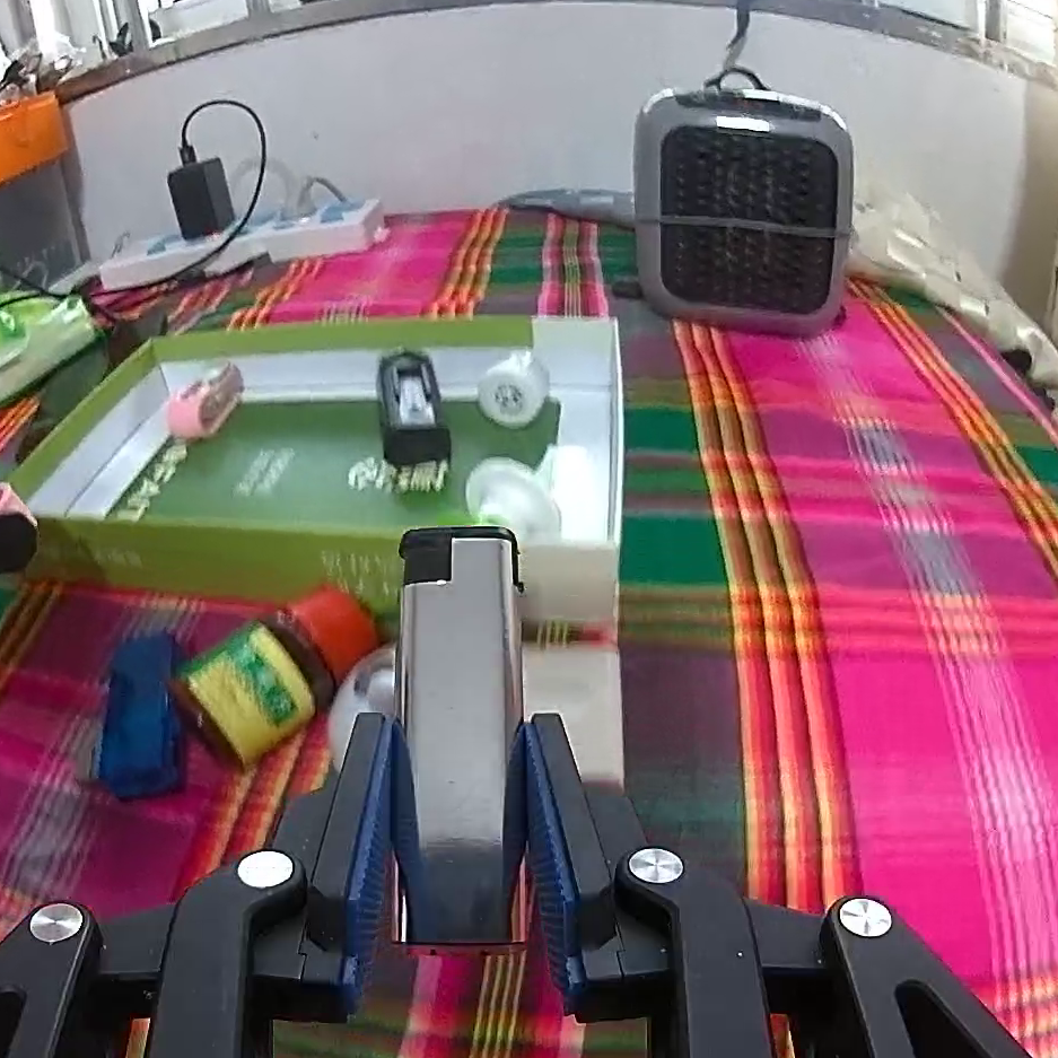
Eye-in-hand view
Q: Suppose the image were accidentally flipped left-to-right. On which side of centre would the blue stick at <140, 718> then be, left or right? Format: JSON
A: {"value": "right"}
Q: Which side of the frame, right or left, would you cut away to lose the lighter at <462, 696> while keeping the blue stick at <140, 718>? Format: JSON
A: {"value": "right"}
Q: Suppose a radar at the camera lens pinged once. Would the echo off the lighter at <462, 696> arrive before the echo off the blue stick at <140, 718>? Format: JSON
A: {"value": "yes"}
